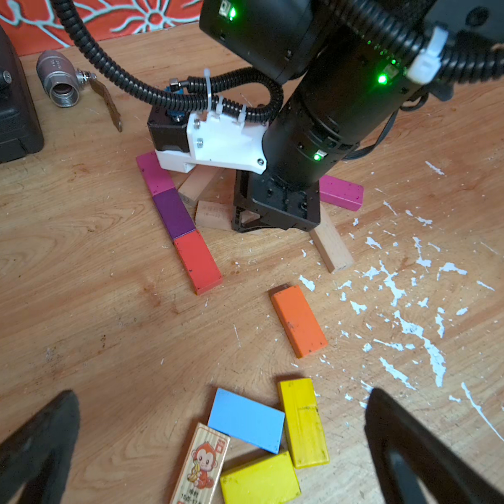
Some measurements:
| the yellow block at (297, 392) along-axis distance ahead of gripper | 4.0 in |
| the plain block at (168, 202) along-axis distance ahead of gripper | 9.6 in |
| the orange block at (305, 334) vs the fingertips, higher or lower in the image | higher |
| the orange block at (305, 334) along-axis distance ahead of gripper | 5.5 in |
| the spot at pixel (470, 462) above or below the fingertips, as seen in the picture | below |
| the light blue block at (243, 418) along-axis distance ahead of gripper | 3.4 in |
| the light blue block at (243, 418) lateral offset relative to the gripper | 0.7 in to the right |
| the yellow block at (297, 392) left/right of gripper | right |
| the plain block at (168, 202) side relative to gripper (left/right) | left |
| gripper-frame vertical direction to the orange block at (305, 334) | down |
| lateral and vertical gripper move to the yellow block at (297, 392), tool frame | 2.6 in to the right, then 5.2 in down |
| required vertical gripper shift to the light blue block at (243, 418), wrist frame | 5.5 in down |
